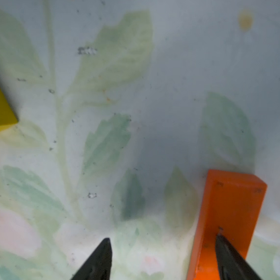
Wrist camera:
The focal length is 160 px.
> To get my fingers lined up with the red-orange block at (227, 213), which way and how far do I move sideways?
right by 3.7 cm
